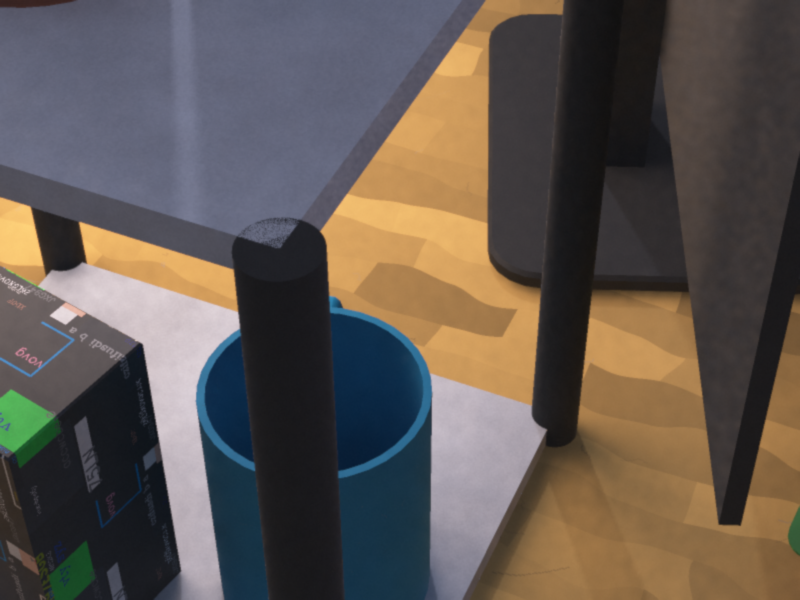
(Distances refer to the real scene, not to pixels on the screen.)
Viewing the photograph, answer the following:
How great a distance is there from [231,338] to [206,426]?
0.139 feet

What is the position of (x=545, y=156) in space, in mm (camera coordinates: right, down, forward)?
(75, -74, 818)

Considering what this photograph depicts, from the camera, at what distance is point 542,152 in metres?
0.820

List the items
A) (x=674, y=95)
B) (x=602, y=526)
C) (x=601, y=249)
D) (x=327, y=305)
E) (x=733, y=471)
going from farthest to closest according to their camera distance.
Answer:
(x=601, y=249) → (x=674, y=95) → (x=602, y=526) → (x=733, y=471) → (x=327, y=305)

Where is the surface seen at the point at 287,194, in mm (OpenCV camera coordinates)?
(-25, -24, 356)

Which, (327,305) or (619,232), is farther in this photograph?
(619,232)

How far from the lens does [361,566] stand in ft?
1.855

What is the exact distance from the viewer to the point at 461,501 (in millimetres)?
656

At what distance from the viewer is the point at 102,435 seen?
0.543 metres

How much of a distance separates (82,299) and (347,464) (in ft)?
0.574

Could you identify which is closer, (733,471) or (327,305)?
(327,305)

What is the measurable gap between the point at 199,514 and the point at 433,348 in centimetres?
14.3

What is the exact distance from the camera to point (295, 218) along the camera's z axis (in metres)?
0.350

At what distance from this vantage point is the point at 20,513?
52.3cm

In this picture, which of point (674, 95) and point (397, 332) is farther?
point (674, 95)

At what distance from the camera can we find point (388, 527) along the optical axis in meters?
0.559

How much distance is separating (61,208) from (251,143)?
4.6 cm

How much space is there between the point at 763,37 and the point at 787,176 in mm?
64

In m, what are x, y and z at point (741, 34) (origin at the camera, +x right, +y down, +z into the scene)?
(0.118, -0.091, 0.549)

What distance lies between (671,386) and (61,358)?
11.73 inches

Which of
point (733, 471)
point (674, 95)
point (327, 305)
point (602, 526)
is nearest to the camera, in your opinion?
point (327, 305)

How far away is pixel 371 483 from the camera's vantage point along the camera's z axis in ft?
1.760

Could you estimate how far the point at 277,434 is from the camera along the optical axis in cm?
37.1
